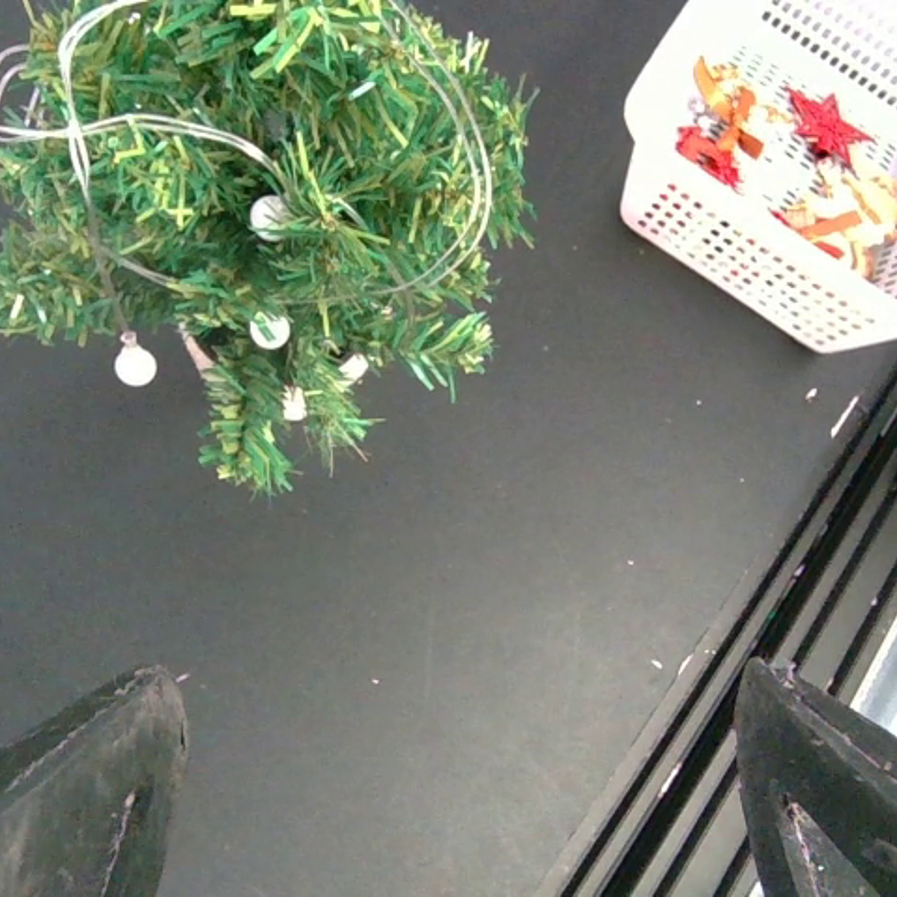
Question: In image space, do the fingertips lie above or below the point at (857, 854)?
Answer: above

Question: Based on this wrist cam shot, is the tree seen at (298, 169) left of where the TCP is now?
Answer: yep

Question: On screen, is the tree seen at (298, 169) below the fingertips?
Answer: nope

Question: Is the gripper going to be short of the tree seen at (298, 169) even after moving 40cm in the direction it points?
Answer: nope

